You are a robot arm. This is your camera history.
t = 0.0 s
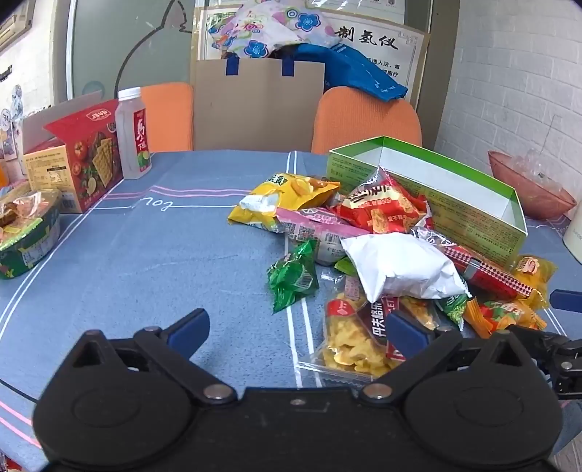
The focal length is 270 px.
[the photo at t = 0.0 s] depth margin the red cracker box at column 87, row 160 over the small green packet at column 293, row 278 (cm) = 8
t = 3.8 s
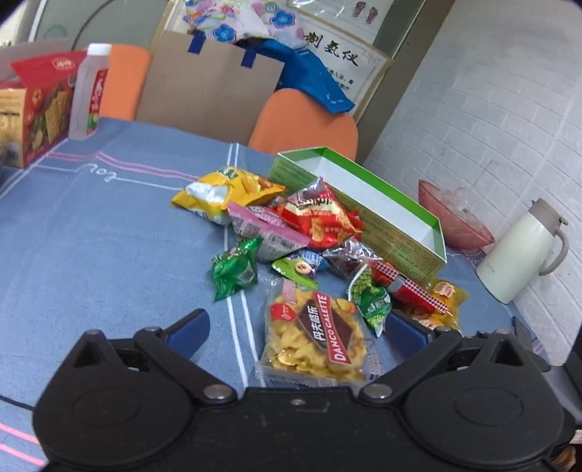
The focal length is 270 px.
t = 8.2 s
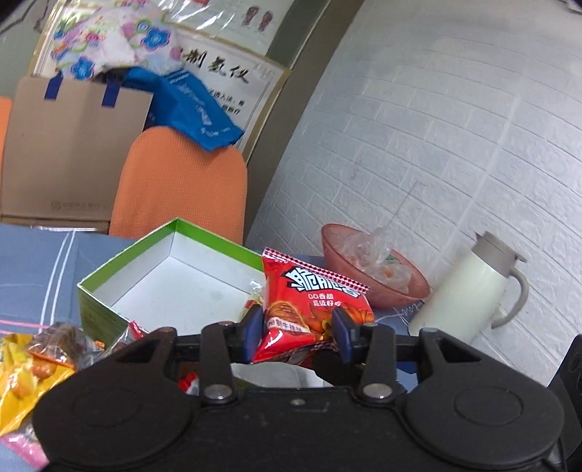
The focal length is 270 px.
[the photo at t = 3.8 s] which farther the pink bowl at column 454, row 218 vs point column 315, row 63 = point column 315, row 63
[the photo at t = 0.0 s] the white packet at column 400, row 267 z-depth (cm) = 17
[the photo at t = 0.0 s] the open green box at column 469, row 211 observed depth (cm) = 26
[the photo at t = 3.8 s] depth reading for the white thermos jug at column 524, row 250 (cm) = 44
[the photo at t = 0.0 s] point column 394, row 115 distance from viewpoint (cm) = 71
